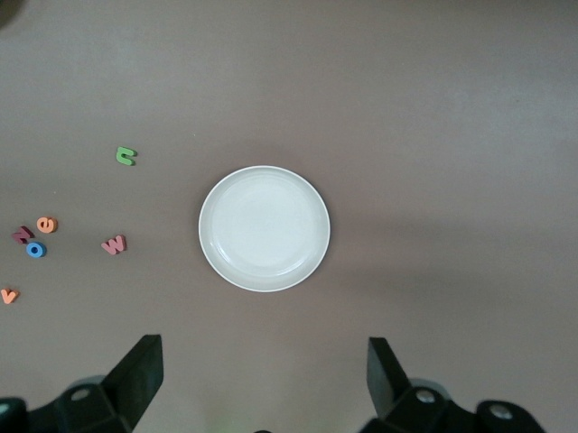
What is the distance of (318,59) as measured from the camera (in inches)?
19.44

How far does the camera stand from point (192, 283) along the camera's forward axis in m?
0.573

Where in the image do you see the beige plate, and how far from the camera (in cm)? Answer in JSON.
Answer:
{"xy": [265, 229], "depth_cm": 54.6}

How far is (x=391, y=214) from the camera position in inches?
21.47

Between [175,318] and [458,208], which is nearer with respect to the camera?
[458,208]

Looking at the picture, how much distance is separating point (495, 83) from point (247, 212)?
409 mm

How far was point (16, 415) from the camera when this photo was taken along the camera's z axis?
0.097 m

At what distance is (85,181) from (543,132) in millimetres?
698

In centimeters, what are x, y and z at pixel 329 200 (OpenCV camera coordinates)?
(5.8, -2.7, 54.1)

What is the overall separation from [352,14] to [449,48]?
14.5 centimetres

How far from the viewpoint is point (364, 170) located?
0.530 metres

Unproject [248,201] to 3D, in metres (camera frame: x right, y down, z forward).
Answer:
(-0.065, -0.025, 0.534)

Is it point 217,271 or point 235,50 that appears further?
point 217,271

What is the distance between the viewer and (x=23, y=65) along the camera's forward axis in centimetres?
49.6

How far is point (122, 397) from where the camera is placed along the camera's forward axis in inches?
4.52

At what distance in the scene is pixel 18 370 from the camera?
61.0 centimetres

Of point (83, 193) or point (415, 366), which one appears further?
point (415, 366)

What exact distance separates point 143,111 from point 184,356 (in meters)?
0.411
